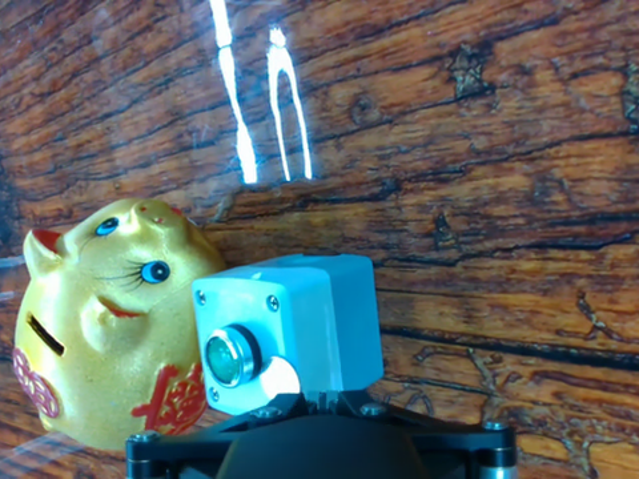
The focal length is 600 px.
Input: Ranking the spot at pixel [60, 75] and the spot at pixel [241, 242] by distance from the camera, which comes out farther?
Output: spot at pixel [60, 75]
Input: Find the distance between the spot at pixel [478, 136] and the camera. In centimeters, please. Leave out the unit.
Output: 28.5
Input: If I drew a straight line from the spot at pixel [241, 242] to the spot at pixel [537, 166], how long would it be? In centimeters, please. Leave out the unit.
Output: 19.9
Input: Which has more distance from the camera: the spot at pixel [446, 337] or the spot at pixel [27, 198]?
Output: spot at pixel [27, 198]
